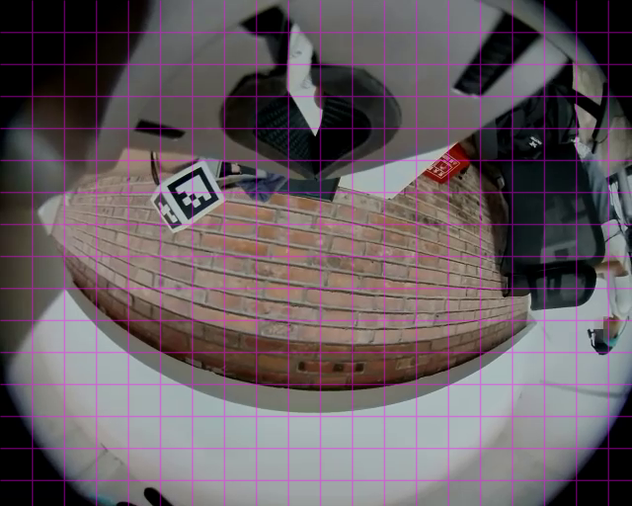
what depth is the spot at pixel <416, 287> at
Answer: 50.8 cm
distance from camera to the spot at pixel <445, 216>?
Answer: 59.2 cm
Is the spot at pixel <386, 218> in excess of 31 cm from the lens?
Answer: yep
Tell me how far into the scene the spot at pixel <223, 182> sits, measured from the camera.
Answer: 19.9 cm
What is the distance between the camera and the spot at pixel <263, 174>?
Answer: 25.3 cm
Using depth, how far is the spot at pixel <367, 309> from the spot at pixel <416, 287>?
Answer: 22.5 cm
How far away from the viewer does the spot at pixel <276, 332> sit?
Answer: 41.7 cm
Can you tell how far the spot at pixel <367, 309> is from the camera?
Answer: 46.8 cm
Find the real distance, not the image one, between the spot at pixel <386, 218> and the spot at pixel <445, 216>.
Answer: 38.1 cm
